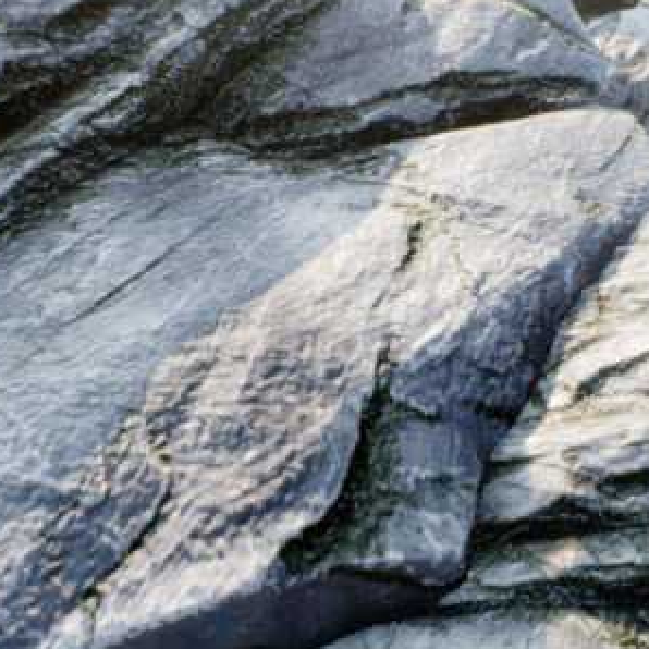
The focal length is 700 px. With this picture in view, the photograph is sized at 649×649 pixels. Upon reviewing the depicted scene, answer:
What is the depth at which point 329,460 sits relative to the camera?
529 cm

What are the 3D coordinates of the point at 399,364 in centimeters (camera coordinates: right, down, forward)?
(64, 30, 604)

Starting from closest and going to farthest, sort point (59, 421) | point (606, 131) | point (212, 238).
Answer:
point (59, 421), point (212, 238), point (606, 131)

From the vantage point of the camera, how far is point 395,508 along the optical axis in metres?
5.40

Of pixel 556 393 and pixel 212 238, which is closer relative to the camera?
pixel 556 393

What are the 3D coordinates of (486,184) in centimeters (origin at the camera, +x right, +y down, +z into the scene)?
(187, -164, 786)

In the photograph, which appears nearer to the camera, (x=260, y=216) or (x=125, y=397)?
(x=125, y=397)

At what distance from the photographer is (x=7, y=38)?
787 centimetres

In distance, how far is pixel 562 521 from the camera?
5.48 m

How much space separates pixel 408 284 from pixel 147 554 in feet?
10.5

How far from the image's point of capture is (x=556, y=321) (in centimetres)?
657

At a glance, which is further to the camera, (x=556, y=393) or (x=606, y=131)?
(x=606, y=131)

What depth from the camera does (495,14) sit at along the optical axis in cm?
1033

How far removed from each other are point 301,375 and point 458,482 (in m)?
1.45

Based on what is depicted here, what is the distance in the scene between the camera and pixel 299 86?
9317 mm

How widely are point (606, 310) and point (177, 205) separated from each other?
4.60m

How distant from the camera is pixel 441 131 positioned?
30.5 ft

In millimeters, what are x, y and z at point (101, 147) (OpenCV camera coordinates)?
(-2681, -2148, 8115)

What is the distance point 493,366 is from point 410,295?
977mm

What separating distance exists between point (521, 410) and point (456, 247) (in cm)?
177

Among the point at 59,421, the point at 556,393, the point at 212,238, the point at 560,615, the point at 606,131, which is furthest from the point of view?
the point at 606,131

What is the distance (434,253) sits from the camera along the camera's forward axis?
7.00 meters

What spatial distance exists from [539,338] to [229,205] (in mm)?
3590
